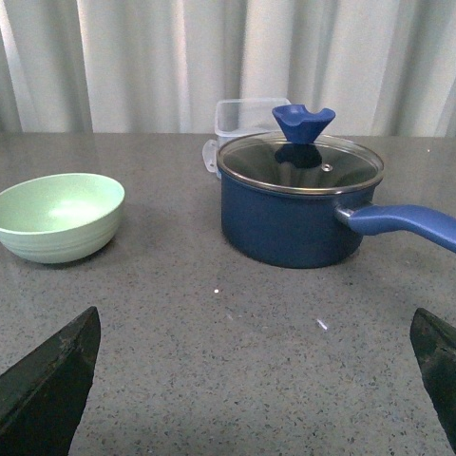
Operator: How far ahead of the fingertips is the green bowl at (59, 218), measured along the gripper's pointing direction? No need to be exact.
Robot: 0.31 m
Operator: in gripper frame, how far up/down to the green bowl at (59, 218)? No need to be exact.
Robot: 0.14 m down
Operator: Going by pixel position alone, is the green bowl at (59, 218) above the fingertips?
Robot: yes
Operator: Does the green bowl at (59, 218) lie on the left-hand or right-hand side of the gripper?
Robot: left
